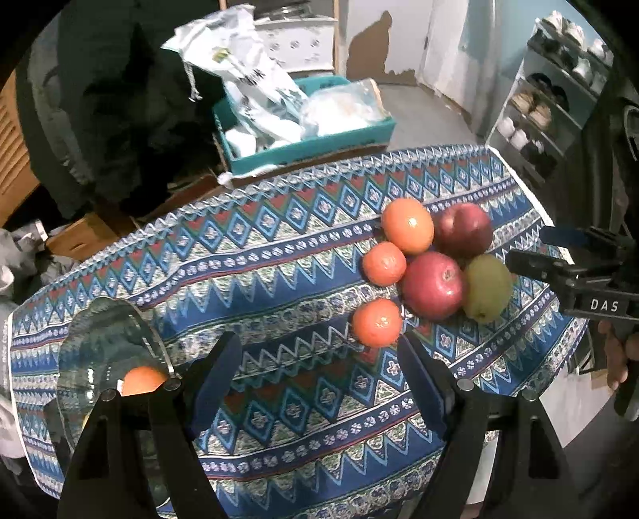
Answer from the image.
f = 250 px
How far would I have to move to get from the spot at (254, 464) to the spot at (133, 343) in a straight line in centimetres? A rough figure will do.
19
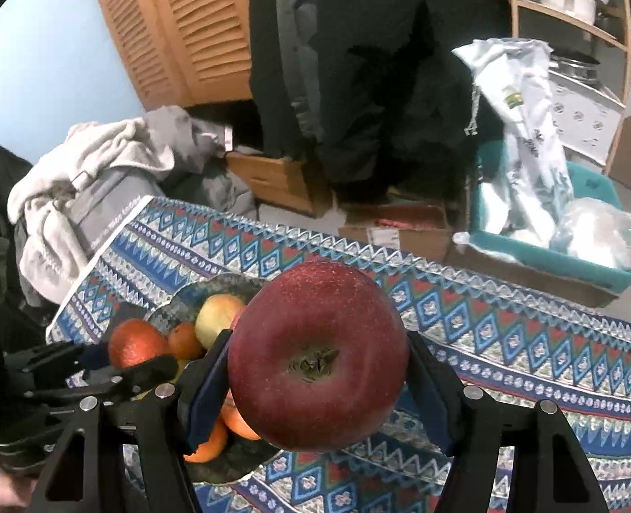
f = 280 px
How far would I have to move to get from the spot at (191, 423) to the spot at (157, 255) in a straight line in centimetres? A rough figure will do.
46
